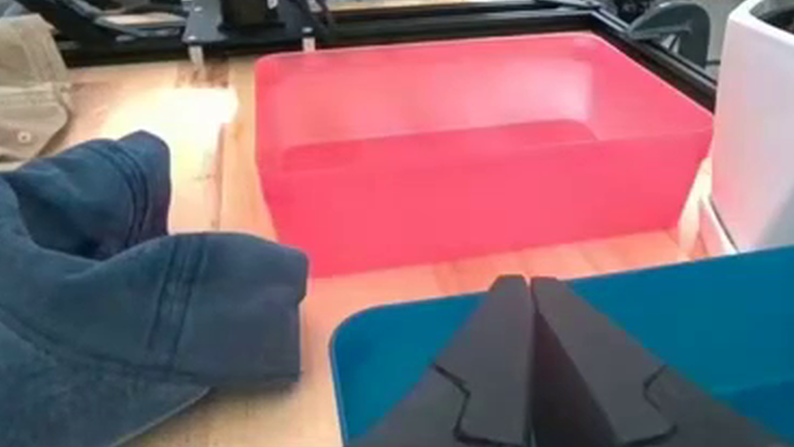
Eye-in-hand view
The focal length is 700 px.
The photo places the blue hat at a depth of 252 millimetres.
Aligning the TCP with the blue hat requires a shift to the left.
